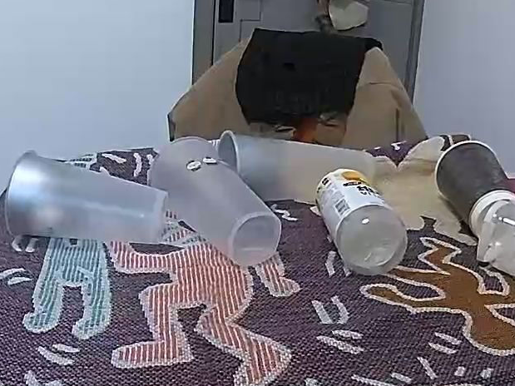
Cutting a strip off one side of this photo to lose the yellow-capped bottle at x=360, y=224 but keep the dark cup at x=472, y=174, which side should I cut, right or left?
left
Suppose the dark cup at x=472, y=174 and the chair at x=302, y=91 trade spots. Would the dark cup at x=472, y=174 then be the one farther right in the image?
no
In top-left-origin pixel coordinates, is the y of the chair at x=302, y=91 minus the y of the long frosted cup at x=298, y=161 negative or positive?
negative
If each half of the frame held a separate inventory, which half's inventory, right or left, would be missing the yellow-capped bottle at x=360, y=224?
left
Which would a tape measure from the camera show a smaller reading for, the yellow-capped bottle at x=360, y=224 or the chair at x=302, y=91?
the yellow-capped bottle
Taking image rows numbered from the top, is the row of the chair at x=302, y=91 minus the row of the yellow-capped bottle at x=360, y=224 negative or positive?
negative
